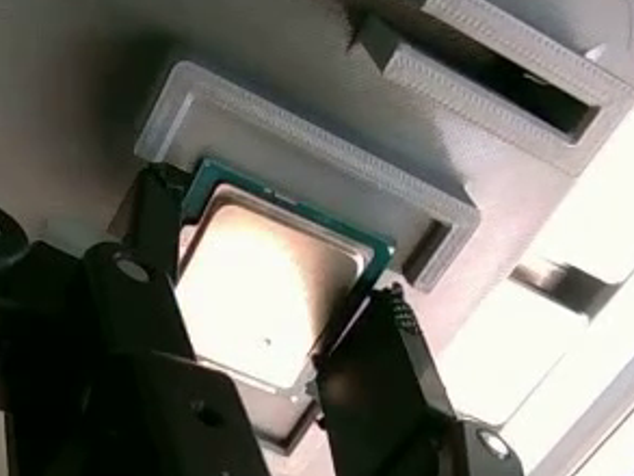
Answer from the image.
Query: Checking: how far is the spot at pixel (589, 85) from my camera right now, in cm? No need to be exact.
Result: Roughly 13 centimeters
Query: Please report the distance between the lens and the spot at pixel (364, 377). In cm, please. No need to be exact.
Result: Roughly 15 centimeters
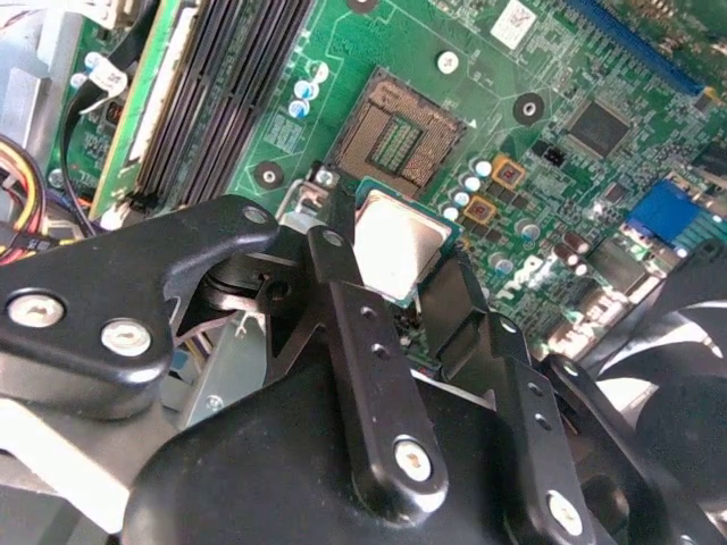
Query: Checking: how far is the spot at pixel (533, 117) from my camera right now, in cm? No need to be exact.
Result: Roughly 17 centimeters
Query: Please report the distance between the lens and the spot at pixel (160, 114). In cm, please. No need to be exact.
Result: Roughly 16 centimeters
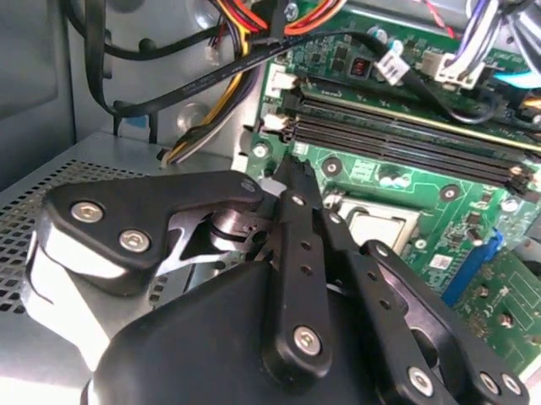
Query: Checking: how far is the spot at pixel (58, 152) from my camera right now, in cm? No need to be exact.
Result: Roughly 20 centimeters
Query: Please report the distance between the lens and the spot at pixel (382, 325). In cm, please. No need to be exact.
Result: Roughly 8 centimeters
